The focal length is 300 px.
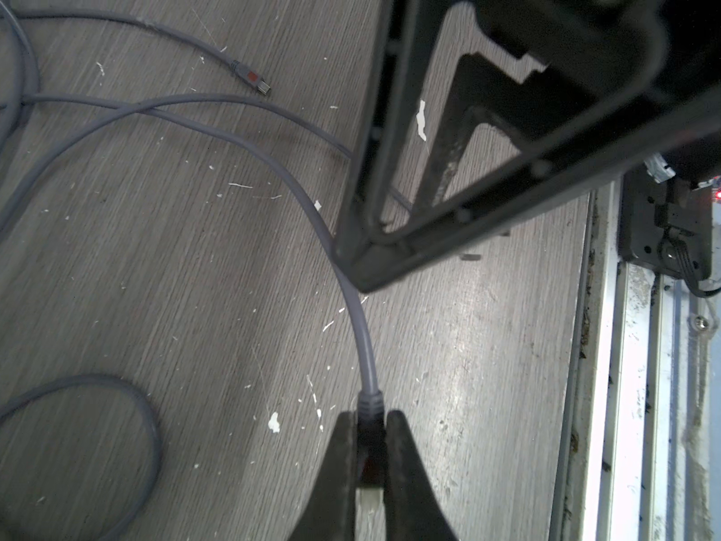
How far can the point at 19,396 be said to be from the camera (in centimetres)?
18.1

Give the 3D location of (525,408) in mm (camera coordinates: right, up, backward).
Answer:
(117, -91, -214)

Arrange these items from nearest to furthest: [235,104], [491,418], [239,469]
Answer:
[239,469] → [491,418] → [235,104]

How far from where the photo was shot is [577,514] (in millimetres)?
202

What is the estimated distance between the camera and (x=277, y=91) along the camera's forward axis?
0.783 ft

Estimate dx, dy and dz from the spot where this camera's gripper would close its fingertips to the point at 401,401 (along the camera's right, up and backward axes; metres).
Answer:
(0.026, -0.034, -0.108)

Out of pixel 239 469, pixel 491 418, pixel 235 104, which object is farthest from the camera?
pixel 235 104

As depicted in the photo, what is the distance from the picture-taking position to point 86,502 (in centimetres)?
17.8

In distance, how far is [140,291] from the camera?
0.20 meters

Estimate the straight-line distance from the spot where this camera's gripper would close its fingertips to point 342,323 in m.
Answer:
0.12

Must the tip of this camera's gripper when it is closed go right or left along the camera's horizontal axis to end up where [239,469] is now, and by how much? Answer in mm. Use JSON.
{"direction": "left", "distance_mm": 75}

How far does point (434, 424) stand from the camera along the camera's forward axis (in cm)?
20.5

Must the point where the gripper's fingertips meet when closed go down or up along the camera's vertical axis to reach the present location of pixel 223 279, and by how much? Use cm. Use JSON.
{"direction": "up", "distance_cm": 4.2}

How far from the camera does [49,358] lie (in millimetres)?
189

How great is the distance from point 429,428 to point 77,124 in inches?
12.52

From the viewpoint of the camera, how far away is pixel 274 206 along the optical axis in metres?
0.22

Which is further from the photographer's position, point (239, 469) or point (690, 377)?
point (690, 377)

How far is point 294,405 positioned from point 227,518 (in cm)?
6.7

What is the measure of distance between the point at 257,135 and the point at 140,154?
8.2 cm

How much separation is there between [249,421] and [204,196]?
147 mm

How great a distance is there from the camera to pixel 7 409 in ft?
0.59

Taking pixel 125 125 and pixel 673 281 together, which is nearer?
pixel 125 125

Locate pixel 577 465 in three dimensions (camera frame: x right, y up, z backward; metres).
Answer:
(0.149, -0.125, -0.208)

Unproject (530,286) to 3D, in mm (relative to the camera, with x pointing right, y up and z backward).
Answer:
(131, -11, -231)

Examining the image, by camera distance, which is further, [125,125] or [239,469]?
[125,125]

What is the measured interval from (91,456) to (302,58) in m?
0.29

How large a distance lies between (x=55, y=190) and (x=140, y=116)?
73 millimetres
